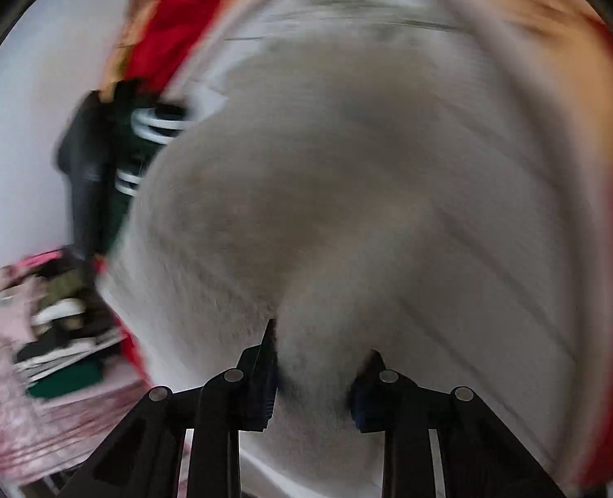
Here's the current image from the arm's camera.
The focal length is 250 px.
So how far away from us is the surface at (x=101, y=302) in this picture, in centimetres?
~119.7cm

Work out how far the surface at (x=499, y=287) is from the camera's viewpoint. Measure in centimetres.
~9.3cm

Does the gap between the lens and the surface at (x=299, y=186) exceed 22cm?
no

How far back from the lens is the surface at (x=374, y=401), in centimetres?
~7.0cm

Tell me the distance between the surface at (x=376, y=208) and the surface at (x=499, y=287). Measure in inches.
~2.9in

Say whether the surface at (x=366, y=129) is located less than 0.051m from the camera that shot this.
no

